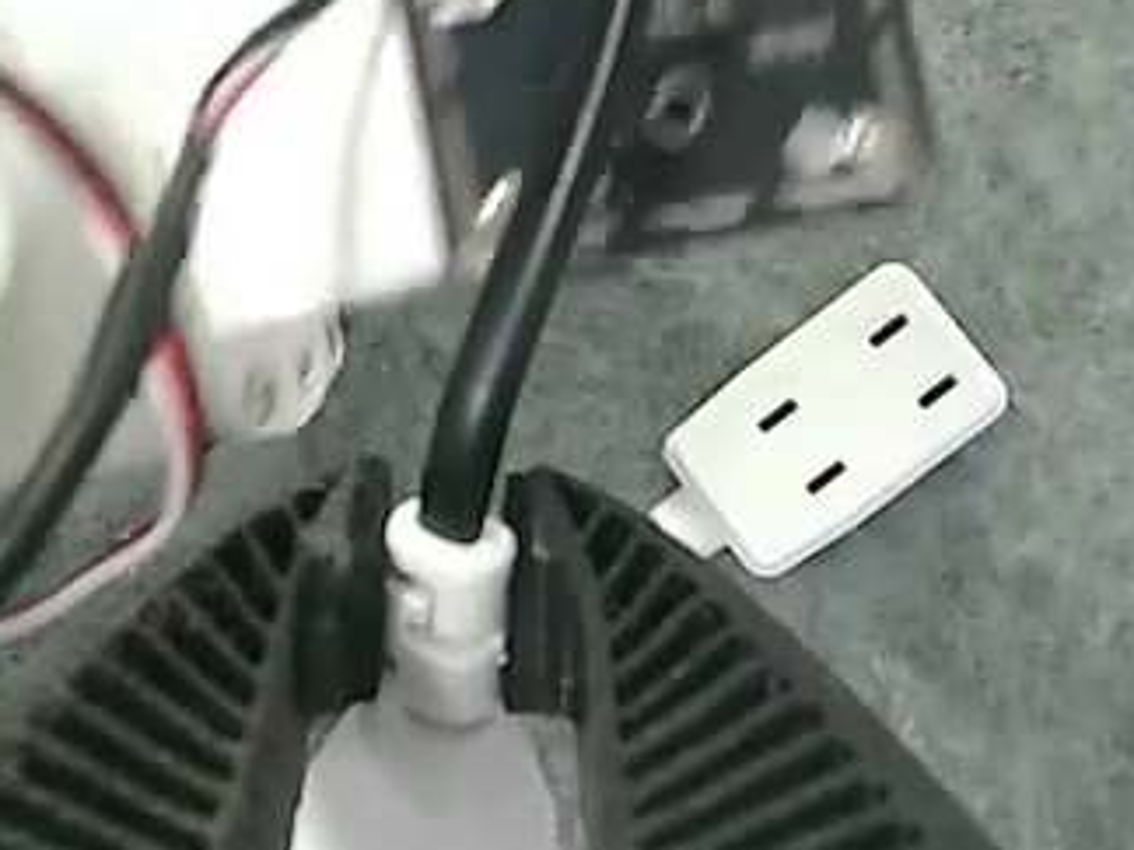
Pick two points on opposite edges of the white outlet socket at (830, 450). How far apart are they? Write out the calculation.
True span: about 2.9 cm
Edges: (759, 358), (877, 511)
Apparent span = sqrt((877 - 759)^2 + (511 - 358)^2) = 193 px
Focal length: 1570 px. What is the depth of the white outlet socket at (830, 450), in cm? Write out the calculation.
Depth = focal length * true span / apparent span = 1570 * 2.9 / 193 = 23.6 cm
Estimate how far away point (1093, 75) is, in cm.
28.0
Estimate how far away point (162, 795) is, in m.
0.092
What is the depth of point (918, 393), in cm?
24.5
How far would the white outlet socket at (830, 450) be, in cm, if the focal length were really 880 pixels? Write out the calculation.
Depth = focal length * true span / apparent span = 880 * 2.9 / 193 = 13.2 cm
